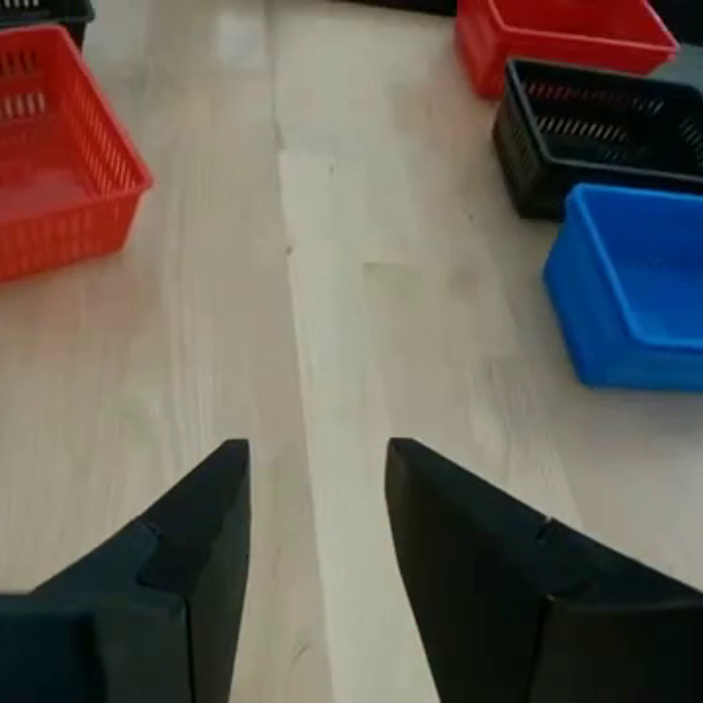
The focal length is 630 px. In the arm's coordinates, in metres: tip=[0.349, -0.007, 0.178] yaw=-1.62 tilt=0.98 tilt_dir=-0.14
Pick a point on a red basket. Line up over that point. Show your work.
Red basket: pixel (26, 174)
Going straight down, the gripper lands at: (222, 654)
Offset right in the picture ≈ -0.131 m
Offset up in the picture ≈ 0.262 m
Picture right, in the arm's axes = (cos(yaw), sin(yaw)) = (cos(-1.62), sin(-1.62)) = (-0.049, -0.999)
Picture up, in the arm's axes = (-sin(yaw), cos(yaw)) = (0.999, -0.049)
Move = offset right · picture right + offset up · picture up = -0.131 · (-0.049, -0.999) + 0.262 · (0.999, -0.049) = (0.268, 0.118) m
New position = tip + move = (0.349, -0.007) + (0.268, 0.118) = (0.617, 0.111) m
Distance to move = √(0.268² + 0.118²) = 0.293 m
Already lined up (within 0.02 m)? 0.293 ≥ 0.02, so no
